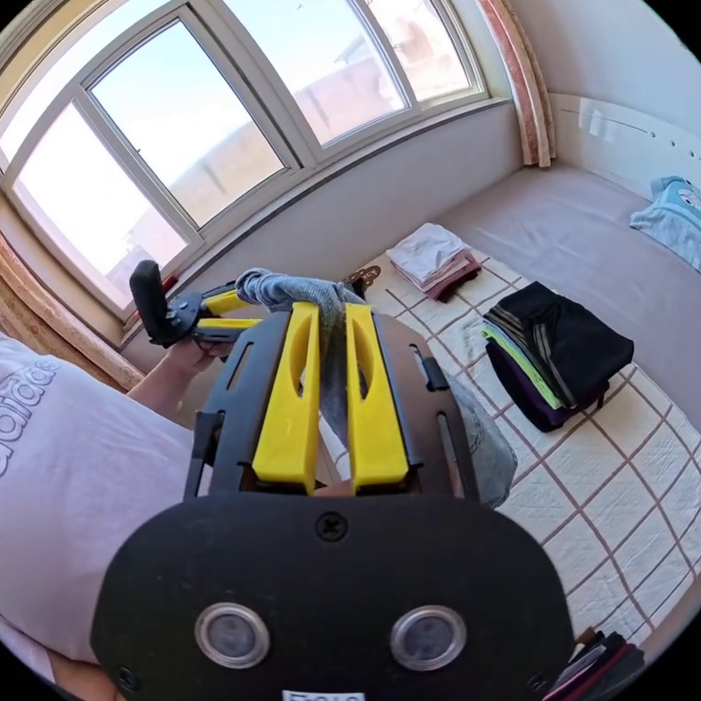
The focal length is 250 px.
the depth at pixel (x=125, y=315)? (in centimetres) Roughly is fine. 113 cm
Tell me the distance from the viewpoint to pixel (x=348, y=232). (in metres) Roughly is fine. 1.15 m
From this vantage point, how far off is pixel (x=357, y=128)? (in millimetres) 1025 mm
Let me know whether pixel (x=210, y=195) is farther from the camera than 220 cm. Nope
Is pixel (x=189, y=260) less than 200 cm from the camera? Yep
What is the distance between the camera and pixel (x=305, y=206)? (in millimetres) 1004 mm
